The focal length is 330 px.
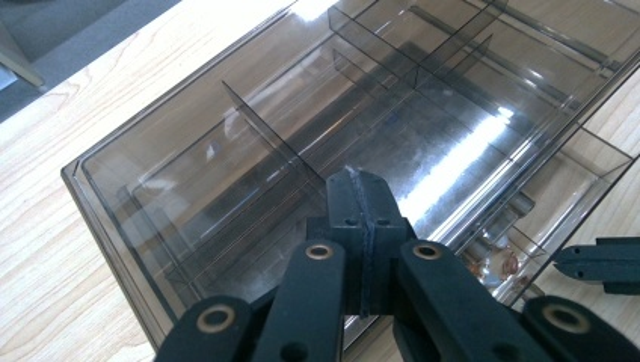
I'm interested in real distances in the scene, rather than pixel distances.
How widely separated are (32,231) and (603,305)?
38.4 cm

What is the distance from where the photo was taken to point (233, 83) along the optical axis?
0.555ft

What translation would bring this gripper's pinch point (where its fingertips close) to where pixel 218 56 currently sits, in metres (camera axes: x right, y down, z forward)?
(-0.059, -0.066, 0.043)

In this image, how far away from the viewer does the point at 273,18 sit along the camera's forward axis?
16.1 cm

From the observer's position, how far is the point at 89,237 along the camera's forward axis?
0.24m

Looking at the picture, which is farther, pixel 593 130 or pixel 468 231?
pixel 593 130

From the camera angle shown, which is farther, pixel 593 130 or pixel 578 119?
pixel 593 130

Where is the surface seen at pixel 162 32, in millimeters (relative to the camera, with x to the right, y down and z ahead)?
(-150, -142, 310)

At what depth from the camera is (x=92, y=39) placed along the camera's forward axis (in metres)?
1.18

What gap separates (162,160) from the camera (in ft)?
0.53

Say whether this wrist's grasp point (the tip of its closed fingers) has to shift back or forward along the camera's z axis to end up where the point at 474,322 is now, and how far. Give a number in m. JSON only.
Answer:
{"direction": "back", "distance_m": 0.060}

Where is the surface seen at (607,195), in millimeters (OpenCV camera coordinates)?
(187, 10, 210)

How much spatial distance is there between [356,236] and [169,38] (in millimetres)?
309

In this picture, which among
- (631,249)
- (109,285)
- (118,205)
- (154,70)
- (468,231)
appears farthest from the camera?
(154,70)

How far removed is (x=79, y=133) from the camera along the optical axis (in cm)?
27.5

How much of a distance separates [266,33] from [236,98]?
0.04 m

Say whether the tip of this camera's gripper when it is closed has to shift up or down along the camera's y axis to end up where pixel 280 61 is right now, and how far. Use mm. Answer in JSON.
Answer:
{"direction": "up", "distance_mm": 74}

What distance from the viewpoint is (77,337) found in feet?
0.69

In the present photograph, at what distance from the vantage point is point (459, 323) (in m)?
0.05

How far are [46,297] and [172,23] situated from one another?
254 millimetres

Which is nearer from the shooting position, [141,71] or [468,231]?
[468,231]

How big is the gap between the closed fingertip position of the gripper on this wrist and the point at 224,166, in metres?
0.10

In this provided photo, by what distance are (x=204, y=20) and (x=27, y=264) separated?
249 millimetres

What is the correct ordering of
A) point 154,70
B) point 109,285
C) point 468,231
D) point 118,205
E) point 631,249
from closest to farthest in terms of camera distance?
point 468,231
point 118,205
point 631,249
point 109,285
point 154,70

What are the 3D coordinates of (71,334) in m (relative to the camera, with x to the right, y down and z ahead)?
(-0.160, 0.100, 0.210)

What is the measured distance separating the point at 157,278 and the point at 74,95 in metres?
0.26

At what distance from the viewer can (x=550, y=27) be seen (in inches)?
6.70
